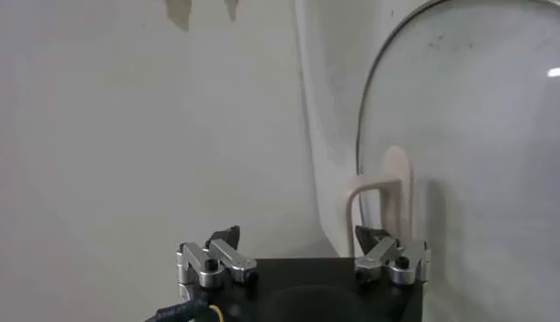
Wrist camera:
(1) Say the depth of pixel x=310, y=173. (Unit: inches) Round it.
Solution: Roughly 26 inches.
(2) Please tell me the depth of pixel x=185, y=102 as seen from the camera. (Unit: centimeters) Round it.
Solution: Looks like 61 centimeters.
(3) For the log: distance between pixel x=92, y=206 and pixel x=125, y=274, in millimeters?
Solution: That's roughly 167 millimeters.
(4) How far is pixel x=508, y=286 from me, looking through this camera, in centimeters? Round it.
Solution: 16 centimeters or so.
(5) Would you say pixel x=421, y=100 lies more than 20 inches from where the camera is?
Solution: no
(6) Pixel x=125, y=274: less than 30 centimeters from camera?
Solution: no
